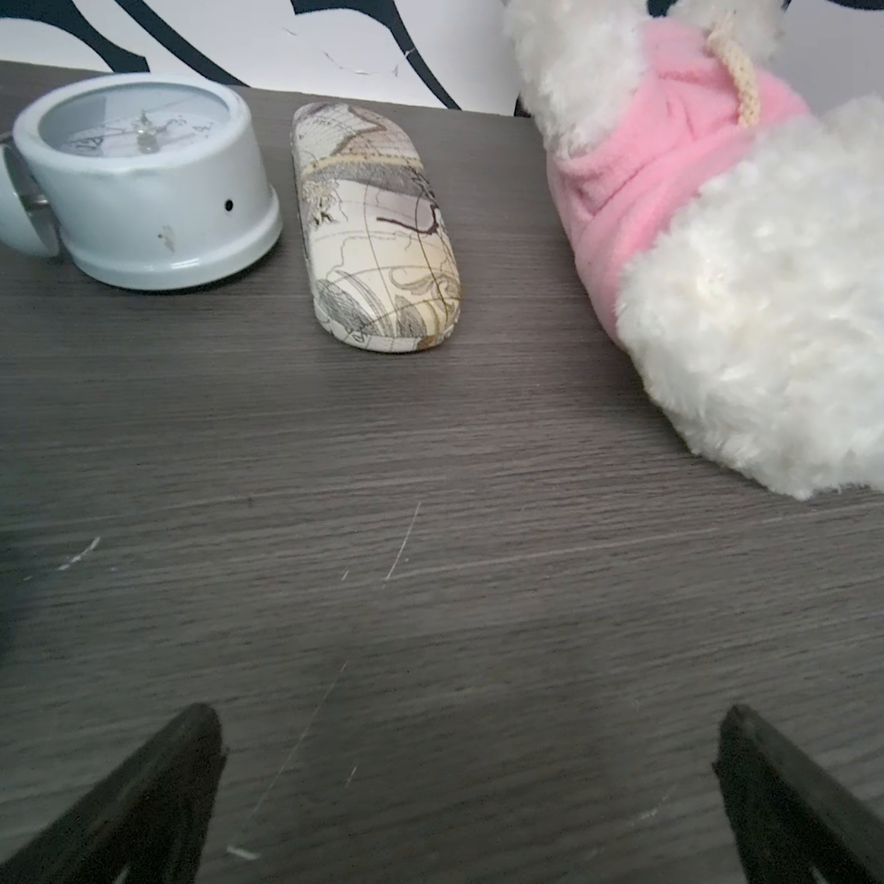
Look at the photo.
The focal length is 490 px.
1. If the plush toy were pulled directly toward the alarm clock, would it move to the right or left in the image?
Left.
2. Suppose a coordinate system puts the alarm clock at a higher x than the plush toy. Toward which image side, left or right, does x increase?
Left.
